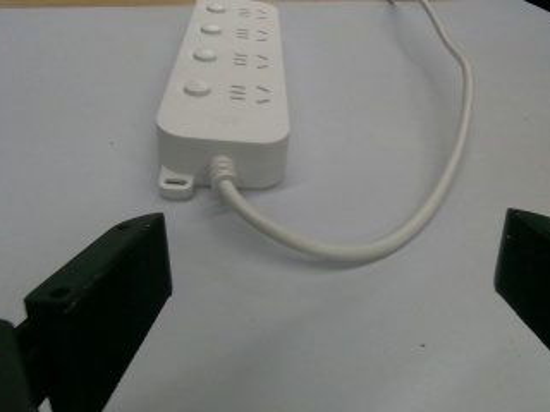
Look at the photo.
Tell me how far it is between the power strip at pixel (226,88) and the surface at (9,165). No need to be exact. About 12 centimetres apart.
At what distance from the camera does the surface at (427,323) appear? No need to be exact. That's 16 centimetres.
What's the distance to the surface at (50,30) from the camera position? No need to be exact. It's roughly 30 centimetres from the lens.
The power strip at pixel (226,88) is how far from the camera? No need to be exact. Around 21 centimetres.
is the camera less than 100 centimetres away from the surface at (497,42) yes
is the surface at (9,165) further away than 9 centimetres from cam yes
